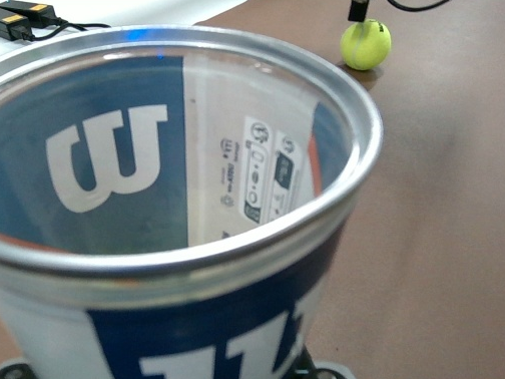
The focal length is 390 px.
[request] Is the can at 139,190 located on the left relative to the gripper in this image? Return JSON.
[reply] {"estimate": true}
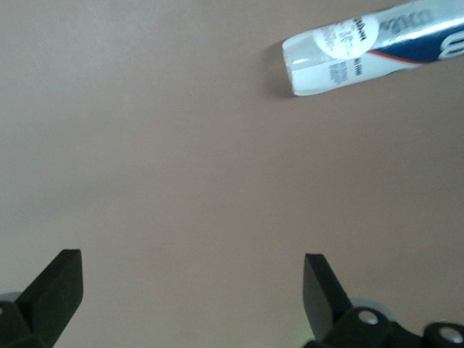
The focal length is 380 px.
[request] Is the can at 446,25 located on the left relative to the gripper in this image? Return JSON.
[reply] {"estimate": false}
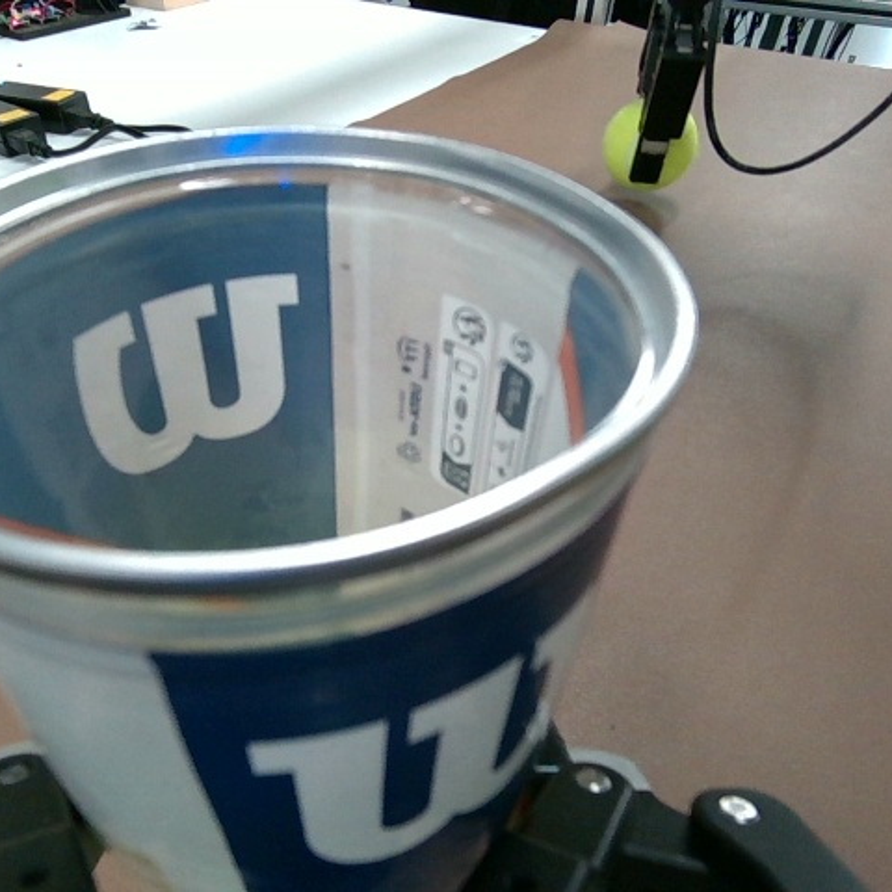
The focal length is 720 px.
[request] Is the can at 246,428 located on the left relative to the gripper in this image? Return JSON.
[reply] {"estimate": true}
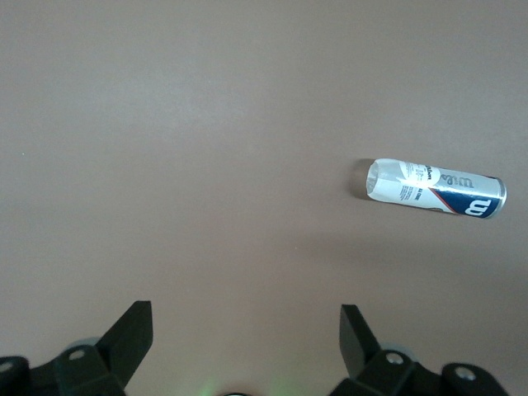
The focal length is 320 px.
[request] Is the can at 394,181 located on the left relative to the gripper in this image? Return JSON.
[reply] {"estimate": false}
